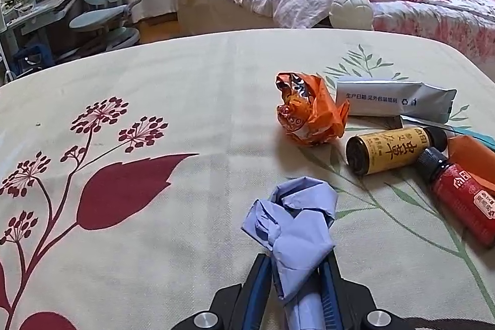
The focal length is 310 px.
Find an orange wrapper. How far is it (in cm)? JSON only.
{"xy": [310, 116], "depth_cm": 17.2}
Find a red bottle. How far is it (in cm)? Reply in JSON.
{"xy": [484, 216], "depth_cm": 14.0}
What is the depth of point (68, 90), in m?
0.26
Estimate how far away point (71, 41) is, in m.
1.85
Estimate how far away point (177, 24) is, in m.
2.23
